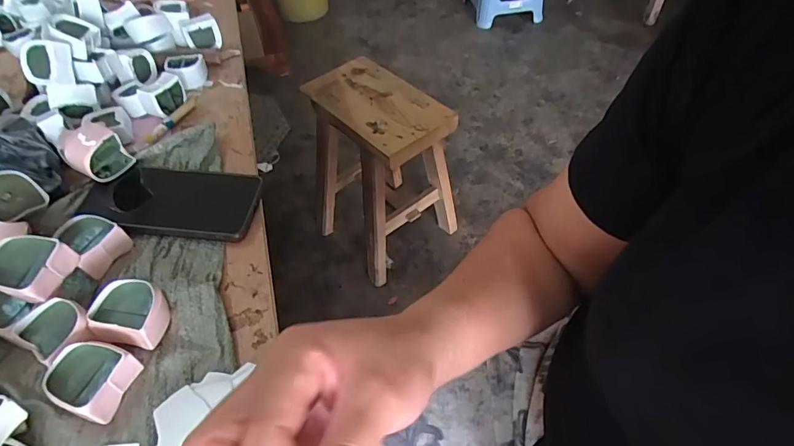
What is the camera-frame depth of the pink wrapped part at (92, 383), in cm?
31.6
